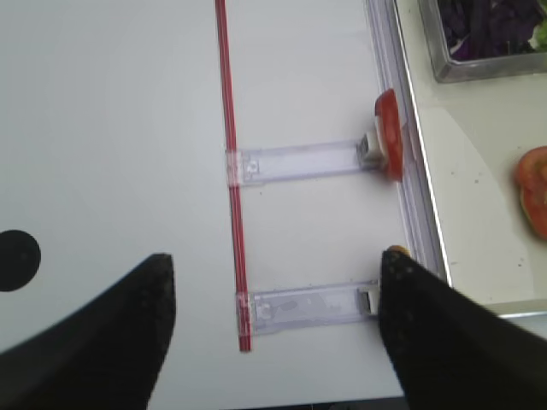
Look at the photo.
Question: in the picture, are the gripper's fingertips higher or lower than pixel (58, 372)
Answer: higher

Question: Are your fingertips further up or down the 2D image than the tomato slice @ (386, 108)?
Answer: down

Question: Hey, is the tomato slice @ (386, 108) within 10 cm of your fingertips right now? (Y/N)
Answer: N

